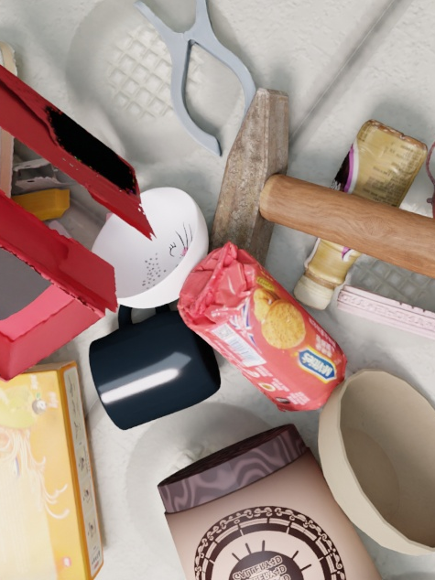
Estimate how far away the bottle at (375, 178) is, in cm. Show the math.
Opposite edges: (399, 131), (308, 306)
Real size ≈ 16.9 cm
Size in the image = √((399 − 308)² + (306 − 131)²) = 197 px
Focal length ≈ 840 px
Depth = focal length × real size ÷ size in the image = 840 × 16.9 ÷ 197 = 72.1 cm
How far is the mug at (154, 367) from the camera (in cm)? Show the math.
Opposite edges: (96, 392), (213, 350)
Real size ≈ 11.1 cm
Size in the image = √((213 − 96)² + (392 − 350)²) = 124 px
Depth = focal length × real size ÷ size in the image = 840 × 11.1 ÷ 124 = 75.2 cm
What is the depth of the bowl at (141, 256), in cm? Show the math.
Opposite edges: (150, 188), (150, 308)
Real size ≈ 10.6 cm
Size in the image = 308 − 188 = 120 px
Depth = focal length × real size ÷ size in the image = 840 × 10.6 ÷ 120 = 74.2 cm
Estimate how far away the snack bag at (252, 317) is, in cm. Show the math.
Opposite edges: (193, 269), (331, 394)
Real size ≈ 15.5 cm
Size in the image = √((331 − 193)² + (394 − 269)²) = 186 px
Depth = focal length × real size ÷ size in the image = 840 × 15.5 ÷ 186 = 70.0 cm
